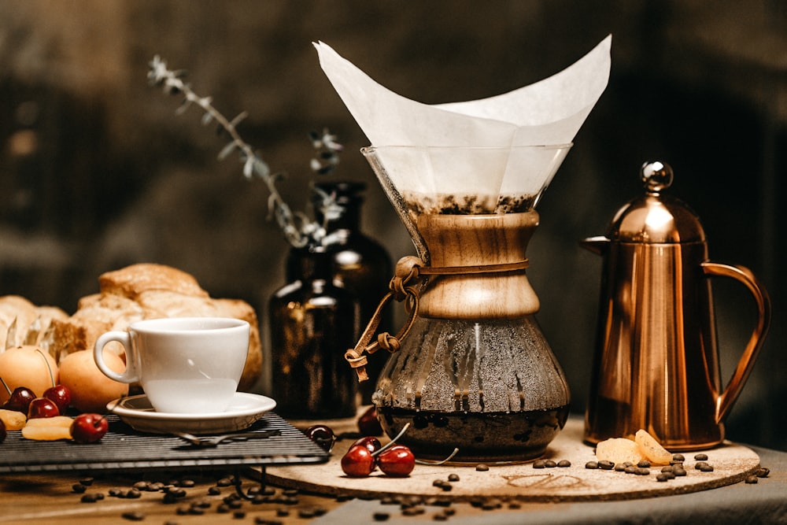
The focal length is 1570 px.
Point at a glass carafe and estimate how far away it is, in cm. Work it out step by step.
Pixel: (471, 313)
Opposite edges: (464, 148), (478, 460)
Apparent size = sqrt((478 - 464)^2 + (460 - 148)^2) = 312 px
Physical size ≈ 21.0 cm
Depth = focal length * physical size / apparent size = 1570 * 21.0 / 312 = 105.7 cm
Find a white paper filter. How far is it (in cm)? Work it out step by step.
Pixel: (477, 125)
Opposite edges: (366, 134), (581, 125)
Apparent size = sqrt((581 - 366)^2 + (134 - 125)^2) = 215 px
Physical size ≈ 14.5 cm
Depth = focal length * physical size / apparent size = 1570 * 14.5 / 215 = 105.9 cm
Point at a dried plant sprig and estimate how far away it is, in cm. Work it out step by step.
Pixel: (255, 162)
Opposite edges: (151, 61), (329, 220)
Apparent size = sqrt((329 - 151)^2 + (220 - 61)^2) = 239 px
Physical size ≈ 19.9 cm
Depth = focal length * physical size / apparent size = 1570 * 19.9 / 239 = 130.7 cm
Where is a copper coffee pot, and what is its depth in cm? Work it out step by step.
Pixel: (663, 325)
Opposite edges: (658, 162), (667, 448)
Apparent size = sqrt((667 - 658)^2 + (448 - 162)^2) = 286 px
Physical size ≈ 20.2 cm
Depth = focal length * physical size / apparent size = 1570 * 20.2 / 286 = 110.9 cm
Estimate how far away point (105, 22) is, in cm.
136.9
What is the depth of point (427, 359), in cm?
105.8
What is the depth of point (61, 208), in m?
1.37
